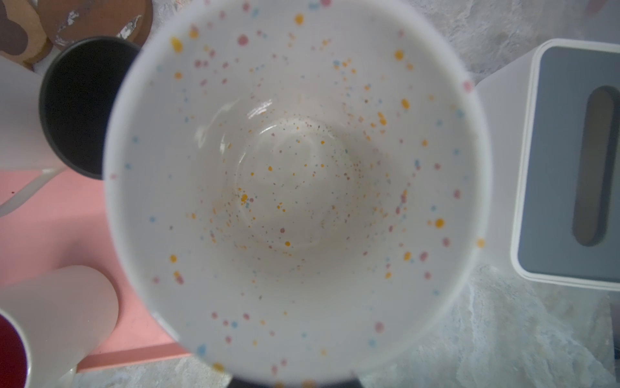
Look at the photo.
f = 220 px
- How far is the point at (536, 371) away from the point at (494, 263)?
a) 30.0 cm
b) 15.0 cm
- b
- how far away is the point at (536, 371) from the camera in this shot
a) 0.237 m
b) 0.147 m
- a
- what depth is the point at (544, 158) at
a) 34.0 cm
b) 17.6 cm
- b
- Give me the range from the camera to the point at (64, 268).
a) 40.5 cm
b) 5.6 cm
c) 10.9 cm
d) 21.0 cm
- d
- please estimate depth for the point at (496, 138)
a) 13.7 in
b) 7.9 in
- b
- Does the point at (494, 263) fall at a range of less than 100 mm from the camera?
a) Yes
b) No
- b
